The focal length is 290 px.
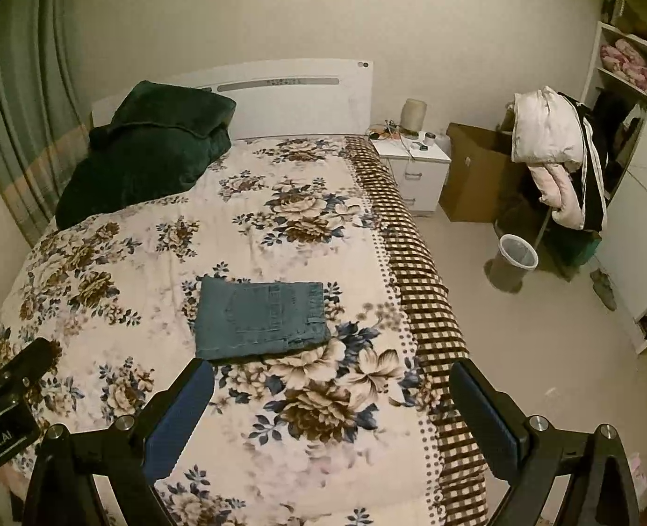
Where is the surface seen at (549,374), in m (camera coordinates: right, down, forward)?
(1.121, 0.536, 1.017)

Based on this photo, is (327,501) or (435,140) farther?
(435,140)

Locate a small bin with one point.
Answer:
[518,254]

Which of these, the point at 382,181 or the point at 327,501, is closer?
the point at 327,501

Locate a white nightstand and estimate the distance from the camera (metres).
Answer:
(415, 167), 1.461 metres

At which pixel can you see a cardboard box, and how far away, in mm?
(478, 172), 1450 mm

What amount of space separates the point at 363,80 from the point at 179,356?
61.42 inches

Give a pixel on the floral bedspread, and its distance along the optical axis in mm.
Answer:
(314,223), 921 mm

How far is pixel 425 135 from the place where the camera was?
1.55 meters

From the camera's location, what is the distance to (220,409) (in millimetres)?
510

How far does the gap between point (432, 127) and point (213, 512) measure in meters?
2.07

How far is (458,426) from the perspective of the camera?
1.588 feet

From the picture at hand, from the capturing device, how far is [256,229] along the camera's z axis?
901 mm

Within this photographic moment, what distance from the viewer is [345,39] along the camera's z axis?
3.938ft

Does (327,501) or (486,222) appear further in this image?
(486,222)

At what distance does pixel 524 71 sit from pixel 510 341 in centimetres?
175.8

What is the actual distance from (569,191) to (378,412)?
1369 millimetres

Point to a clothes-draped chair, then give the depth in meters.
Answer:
(553, 148), 1.015 meters

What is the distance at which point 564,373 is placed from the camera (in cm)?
100.7

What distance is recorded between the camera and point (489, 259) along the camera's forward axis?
152.1cm

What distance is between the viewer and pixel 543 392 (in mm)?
956

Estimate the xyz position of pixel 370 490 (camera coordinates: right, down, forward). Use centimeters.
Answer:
(8.6, 42.6, 41.0)
